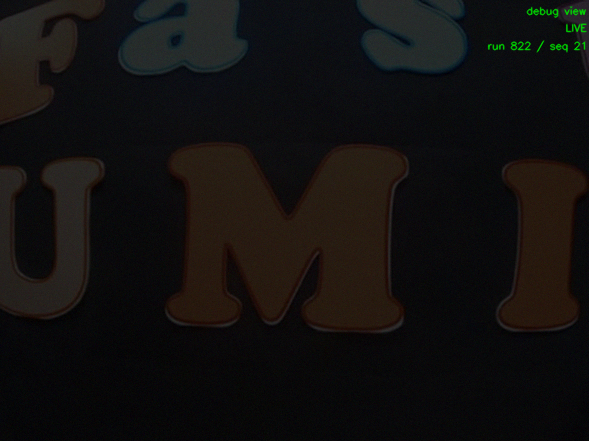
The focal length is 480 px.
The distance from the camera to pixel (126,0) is 68.9 cm.
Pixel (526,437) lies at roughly 60.4 cm from the camera.
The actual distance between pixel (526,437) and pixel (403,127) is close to 55.0 cm.
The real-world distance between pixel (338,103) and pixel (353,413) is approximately 49.1 cm.
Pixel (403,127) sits 63.8 cm from the camera.
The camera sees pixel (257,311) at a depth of 63.9 cm.
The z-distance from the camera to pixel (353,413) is 62.2 cm.
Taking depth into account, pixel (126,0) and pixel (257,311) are 60.8 cm apart.
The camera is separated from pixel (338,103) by 64.6 cm.
